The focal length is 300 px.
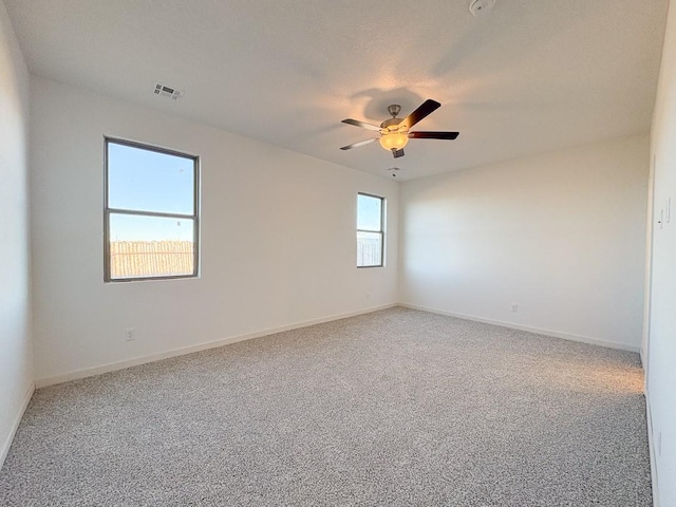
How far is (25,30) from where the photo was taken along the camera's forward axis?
202 cm

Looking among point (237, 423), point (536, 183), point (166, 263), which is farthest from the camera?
point (536, 183)

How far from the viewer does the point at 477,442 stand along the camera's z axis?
6.29 feet

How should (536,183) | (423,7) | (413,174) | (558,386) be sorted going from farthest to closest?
(413,174), (536,183), (558,386), (423,7)

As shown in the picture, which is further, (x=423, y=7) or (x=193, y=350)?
(x=193, y=350)

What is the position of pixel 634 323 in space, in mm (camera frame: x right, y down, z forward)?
(3576, 848, 3676)

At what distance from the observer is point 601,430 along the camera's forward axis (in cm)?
206

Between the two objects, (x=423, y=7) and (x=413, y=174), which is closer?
(x=423, y=7)

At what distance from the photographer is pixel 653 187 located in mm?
2748

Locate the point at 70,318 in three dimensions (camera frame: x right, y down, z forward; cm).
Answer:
(-240, 58, 273)

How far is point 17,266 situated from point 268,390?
202 centimetres

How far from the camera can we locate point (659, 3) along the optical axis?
5.54 ft

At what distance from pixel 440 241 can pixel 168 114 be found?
4568mm

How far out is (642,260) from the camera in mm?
3633

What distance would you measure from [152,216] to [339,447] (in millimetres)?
2884

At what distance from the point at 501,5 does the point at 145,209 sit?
11.2 feet

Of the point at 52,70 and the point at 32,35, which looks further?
the point at 52,70

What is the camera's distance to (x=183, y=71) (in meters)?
2.46

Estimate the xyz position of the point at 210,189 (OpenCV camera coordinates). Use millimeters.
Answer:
(-1508, -757, 3607)

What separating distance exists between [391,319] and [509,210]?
2.54 meters

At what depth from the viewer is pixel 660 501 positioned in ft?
4.42

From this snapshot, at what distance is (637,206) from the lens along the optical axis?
366cm

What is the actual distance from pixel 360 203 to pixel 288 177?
66.5 inches
